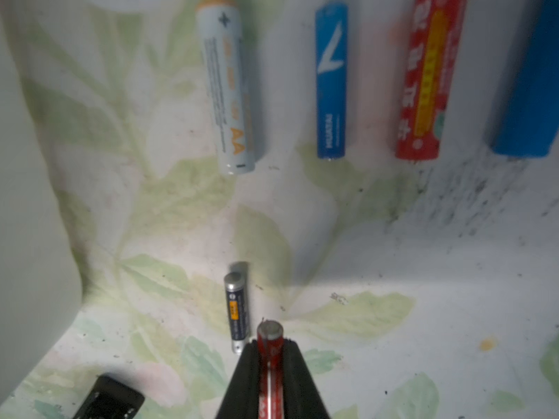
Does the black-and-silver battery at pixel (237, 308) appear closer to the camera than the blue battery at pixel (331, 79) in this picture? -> No.
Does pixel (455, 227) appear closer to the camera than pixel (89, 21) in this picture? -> No.
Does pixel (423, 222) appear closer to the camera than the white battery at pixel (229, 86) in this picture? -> No.
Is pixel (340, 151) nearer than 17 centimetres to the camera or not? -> Yes.
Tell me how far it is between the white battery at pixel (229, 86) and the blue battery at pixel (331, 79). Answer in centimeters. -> 3.4 centimetres.
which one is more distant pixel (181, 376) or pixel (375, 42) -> Pixel (181, 376).
